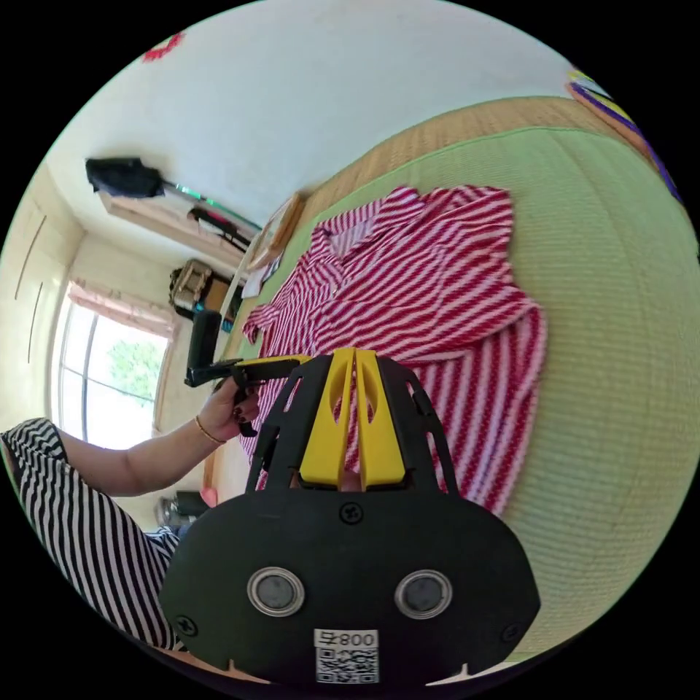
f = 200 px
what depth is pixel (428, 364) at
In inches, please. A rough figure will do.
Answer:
Roughly 6 inches from the viewpoint.
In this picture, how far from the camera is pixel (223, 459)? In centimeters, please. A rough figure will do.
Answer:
194 centimeters.
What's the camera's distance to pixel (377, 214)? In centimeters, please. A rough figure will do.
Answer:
Its depth is about 28 centimeters.
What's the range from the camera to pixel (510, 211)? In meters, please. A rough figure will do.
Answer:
Around 0.13 meters.
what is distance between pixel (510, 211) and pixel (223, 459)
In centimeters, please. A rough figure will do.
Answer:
281 centimeters
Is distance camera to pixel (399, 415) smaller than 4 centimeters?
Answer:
No
